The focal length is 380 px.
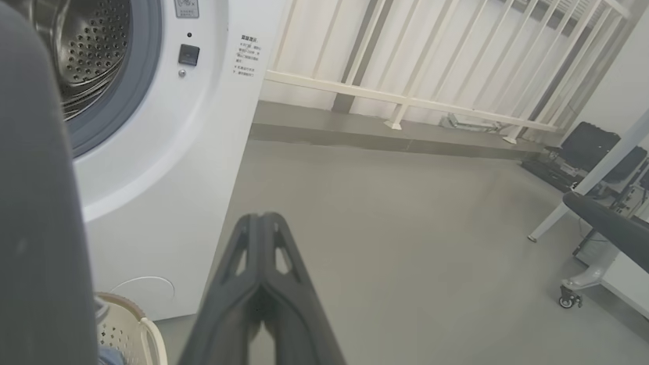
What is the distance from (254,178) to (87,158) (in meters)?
0.72

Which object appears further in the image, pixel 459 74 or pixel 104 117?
pixel 459 74

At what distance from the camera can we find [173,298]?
60.9cm

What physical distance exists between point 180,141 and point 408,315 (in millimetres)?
649

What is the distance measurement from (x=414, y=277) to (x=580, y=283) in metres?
0.56

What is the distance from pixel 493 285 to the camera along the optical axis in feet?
3.66

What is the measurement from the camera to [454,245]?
121.1 cm

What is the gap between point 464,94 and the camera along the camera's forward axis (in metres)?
1.87

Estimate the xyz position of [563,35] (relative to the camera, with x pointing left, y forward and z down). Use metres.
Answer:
(-1.137, 1.949, -0.706)

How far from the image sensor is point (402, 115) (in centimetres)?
175.0

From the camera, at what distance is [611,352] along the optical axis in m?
1.06

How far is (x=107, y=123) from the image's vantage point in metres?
0.40

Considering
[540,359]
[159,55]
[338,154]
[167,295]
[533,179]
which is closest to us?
[159,55]

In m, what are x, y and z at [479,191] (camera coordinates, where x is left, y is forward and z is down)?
(-0.610, 1.649, 0.031)

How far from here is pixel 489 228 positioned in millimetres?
1394

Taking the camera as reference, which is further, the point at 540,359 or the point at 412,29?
the point at 412,29

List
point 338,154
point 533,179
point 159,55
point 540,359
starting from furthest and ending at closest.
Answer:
1. point 533,179
2. point 338,154
3. point 540,359
4. point 159,55

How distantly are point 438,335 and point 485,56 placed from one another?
1.35 metres

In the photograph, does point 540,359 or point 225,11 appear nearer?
point 225,11

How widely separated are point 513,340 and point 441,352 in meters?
0.22

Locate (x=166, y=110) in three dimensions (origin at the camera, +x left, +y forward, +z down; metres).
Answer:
(0.186, 0.433, -0.084)

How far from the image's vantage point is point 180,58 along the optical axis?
40.5cm

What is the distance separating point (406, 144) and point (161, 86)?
1410 millimetres
